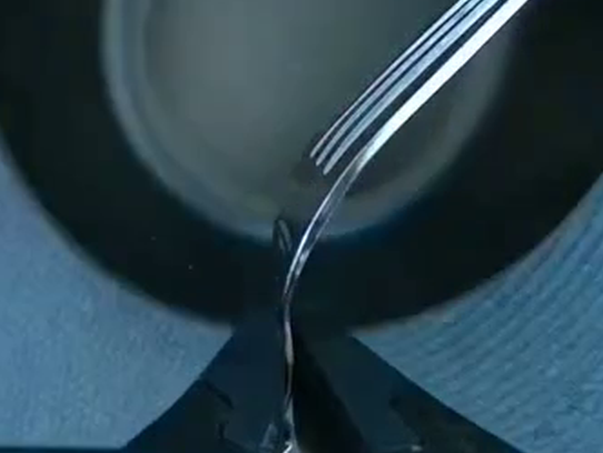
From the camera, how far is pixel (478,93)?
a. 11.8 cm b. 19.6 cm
b.

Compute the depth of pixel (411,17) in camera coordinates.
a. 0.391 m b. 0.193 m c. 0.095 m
b.

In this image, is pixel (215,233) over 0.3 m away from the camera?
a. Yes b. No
b.

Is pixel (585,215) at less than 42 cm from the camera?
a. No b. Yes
b.

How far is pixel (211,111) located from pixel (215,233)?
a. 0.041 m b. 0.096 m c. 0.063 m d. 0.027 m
a.

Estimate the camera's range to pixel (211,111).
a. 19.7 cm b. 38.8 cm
a.

